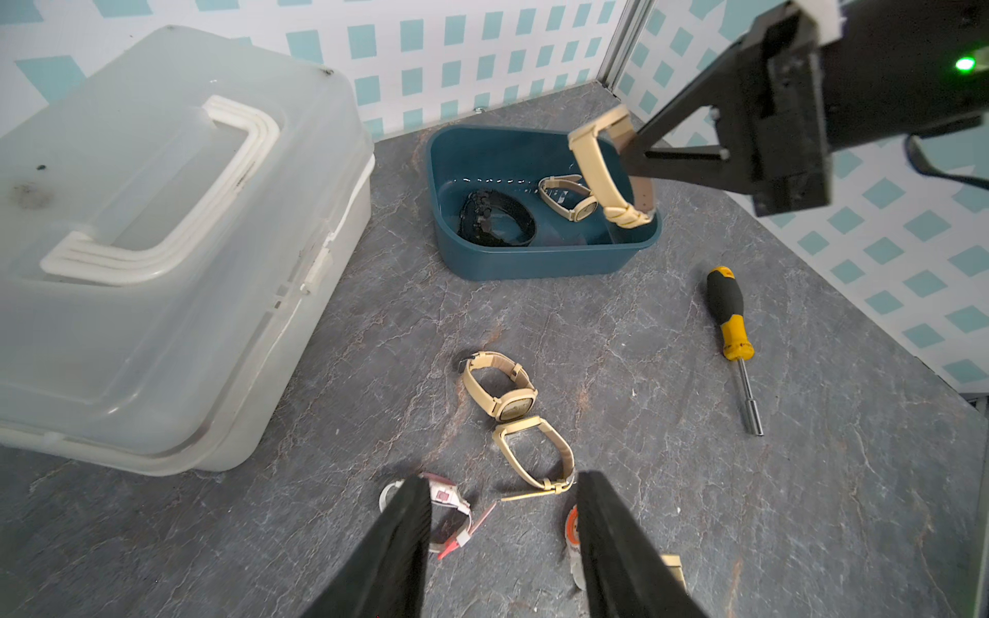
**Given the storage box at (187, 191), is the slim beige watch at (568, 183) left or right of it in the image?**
right

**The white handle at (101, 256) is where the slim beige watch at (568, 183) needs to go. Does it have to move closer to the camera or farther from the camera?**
closer

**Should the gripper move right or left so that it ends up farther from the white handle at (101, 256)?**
right

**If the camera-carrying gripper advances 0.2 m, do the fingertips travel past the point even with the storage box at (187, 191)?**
yes

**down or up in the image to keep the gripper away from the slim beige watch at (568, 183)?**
down

